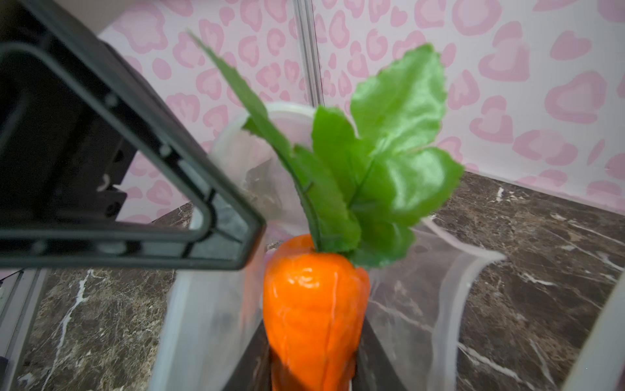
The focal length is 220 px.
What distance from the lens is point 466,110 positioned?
1.359 ft

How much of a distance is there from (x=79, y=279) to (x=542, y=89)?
2.653ft

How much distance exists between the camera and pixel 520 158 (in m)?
0.385

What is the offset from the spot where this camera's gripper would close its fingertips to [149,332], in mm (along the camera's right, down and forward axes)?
(-209, 117, 192)

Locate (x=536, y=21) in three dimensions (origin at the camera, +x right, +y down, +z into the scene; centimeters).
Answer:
(31.5, -22.7, 30.5)

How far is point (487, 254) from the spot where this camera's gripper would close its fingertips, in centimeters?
29.2

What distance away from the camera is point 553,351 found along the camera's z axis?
0.202m

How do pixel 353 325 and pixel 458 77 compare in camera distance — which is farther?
pixel 458 77

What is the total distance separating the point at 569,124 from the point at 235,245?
0.493 meters

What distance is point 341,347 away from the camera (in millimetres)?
64

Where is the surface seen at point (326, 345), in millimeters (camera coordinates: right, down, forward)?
(5, 40, 63)

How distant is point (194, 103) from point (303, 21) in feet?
1.162

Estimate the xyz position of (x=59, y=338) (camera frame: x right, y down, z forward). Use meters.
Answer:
(-0.348, 0.185, 0.303)

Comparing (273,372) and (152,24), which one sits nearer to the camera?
(273,372)

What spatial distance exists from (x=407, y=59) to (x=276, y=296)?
75 millimetres

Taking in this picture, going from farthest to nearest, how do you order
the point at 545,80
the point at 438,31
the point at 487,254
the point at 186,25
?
the point at 186,25, the point at 438,31, the point at 545,80, the point at 487,254

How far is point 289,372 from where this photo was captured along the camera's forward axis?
0.066 meters

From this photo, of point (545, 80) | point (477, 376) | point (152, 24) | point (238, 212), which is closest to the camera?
point (238, 212)

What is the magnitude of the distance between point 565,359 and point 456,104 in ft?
1.252

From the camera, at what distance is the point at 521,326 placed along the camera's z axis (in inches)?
8.70

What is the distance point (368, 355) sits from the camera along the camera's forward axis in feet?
0.203

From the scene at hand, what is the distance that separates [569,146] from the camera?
1.092 feet

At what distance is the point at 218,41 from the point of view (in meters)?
0.510

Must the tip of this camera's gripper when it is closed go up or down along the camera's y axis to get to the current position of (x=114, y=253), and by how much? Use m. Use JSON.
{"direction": "up", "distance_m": 0.037}

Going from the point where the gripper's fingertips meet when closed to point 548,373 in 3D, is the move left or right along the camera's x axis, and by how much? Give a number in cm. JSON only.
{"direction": "right", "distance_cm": 21.0}

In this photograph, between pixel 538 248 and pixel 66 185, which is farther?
pixel 538 248

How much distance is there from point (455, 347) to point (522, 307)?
0.305 ft
